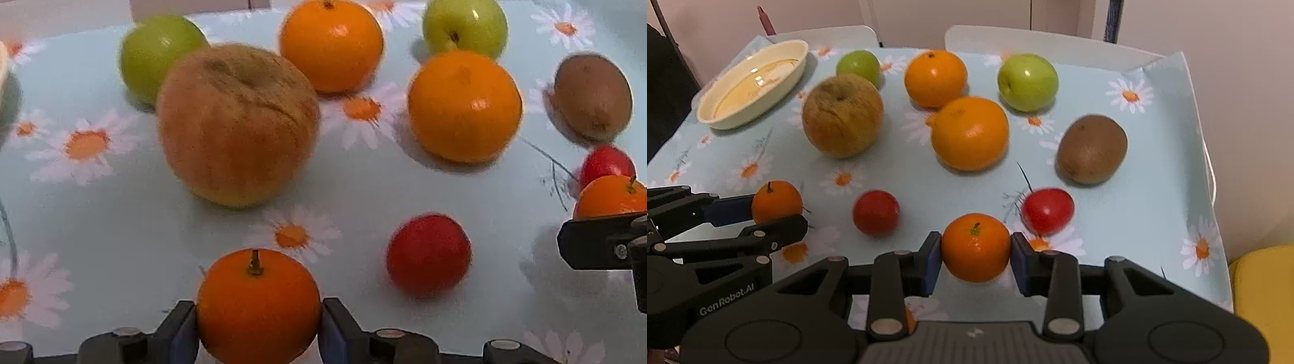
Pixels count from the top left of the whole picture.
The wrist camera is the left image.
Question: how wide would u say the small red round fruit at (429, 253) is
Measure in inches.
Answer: 1.3 in

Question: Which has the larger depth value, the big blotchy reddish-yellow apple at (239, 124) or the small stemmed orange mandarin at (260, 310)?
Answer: the big blotchy reddish-yellow apple

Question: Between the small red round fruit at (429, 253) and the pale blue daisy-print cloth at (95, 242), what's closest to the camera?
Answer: the small red round fruit

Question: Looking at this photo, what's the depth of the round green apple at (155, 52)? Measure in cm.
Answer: 27.3 cm

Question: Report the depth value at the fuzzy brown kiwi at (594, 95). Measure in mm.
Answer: 238 mm

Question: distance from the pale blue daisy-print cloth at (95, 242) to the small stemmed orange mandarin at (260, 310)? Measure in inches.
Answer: 4.7 in

